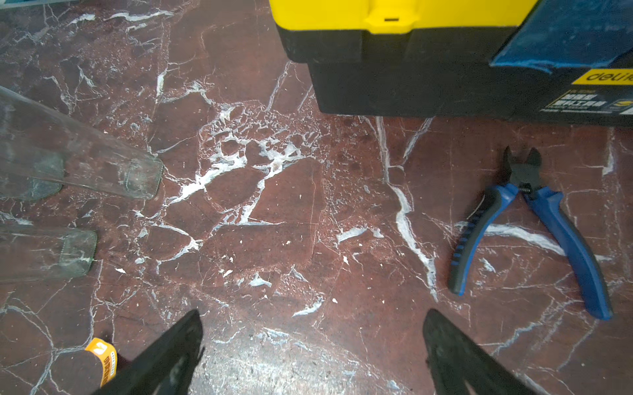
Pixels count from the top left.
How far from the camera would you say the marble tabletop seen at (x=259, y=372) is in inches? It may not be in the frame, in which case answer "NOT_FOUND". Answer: 9.1
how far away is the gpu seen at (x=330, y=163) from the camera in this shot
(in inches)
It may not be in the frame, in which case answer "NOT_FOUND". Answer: NOT_FOUND
